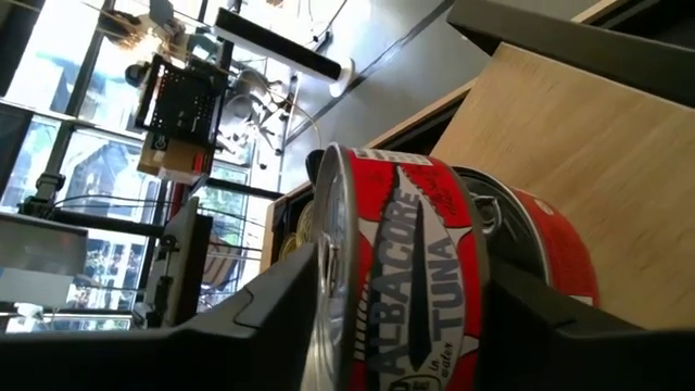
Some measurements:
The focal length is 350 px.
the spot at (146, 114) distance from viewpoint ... 1.94 m
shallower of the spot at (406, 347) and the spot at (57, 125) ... the spot at (406, 347)
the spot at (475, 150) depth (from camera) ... 0.16 m
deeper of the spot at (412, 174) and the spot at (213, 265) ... the spot at (213, 265)
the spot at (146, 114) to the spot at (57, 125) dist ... 1.52 m
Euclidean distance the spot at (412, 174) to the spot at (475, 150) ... 0.09 m
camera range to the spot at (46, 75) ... 2.81 m
